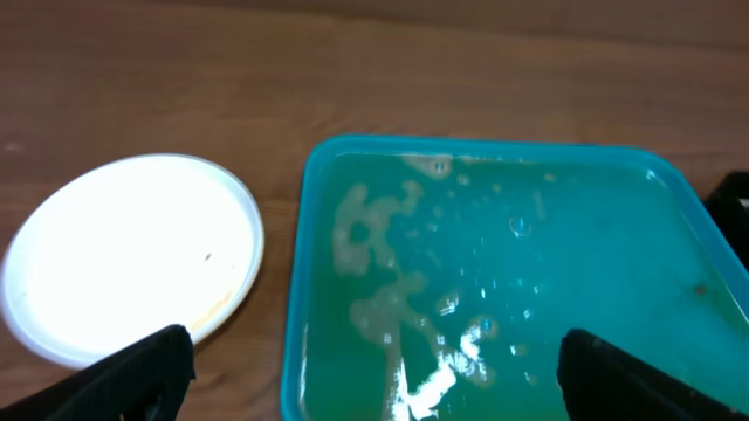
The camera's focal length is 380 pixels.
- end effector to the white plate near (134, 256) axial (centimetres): 20
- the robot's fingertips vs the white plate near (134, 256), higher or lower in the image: lower
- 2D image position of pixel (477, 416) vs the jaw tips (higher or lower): lower
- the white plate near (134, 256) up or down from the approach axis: down
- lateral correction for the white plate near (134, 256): left
